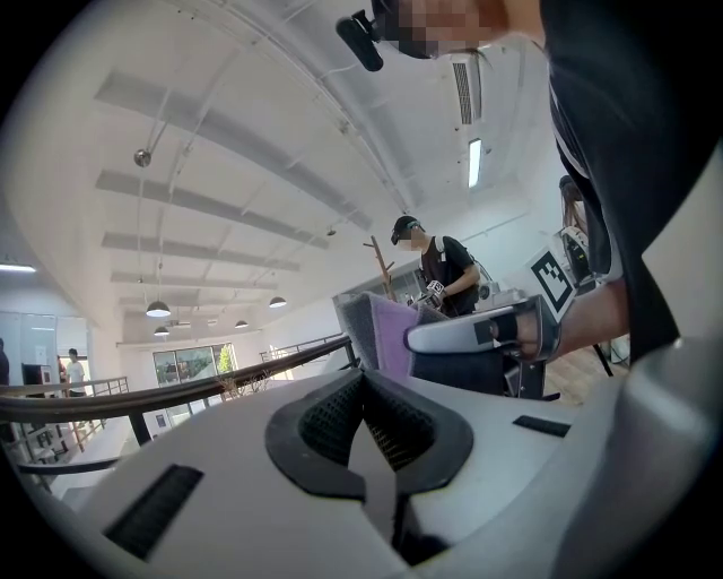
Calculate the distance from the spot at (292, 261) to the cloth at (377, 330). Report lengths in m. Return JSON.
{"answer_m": 6.05}

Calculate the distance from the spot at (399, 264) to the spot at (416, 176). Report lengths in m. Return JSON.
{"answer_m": 2.17}

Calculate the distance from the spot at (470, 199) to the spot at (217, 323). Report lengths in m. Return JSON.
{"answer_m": 9.46}

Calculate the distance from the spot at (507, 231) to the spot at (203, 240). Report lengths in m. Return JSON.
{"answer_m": 7.19}

